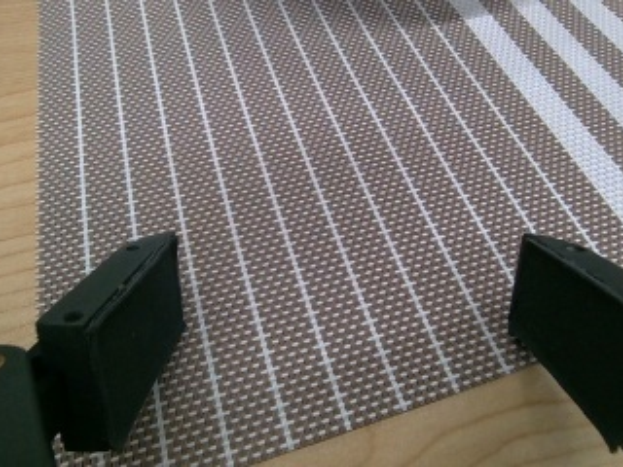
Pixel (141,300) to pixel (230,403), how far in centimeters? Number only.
3.5
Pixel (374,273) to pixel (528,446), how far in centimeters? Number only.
5.0
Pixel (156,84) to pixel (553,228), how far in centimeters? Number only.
13.0
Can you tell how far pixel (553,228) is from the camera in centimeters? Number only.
11.6
